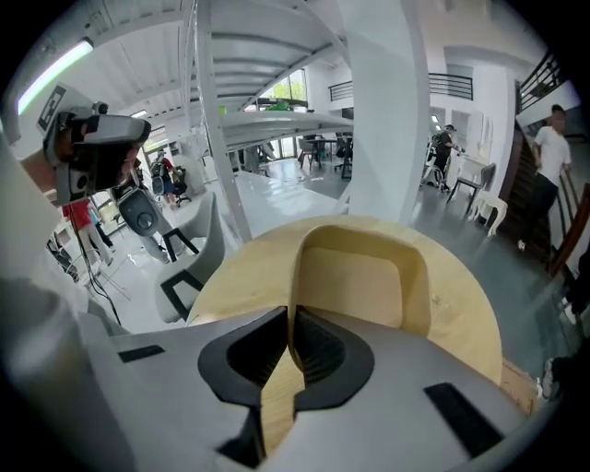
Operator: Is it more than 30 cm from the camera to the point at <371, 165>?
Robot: yes
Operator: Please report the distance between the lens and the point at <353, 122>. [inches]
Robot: 17.0
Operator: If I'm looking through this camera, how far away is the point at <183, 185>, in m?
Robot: 2.554
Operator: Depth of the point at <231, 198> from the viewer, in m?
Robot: 0.316
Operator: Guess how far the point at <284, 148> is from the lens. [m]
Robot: 3.930
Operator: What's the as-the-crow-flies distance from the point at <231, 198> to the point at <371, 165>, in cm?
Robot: 47.1
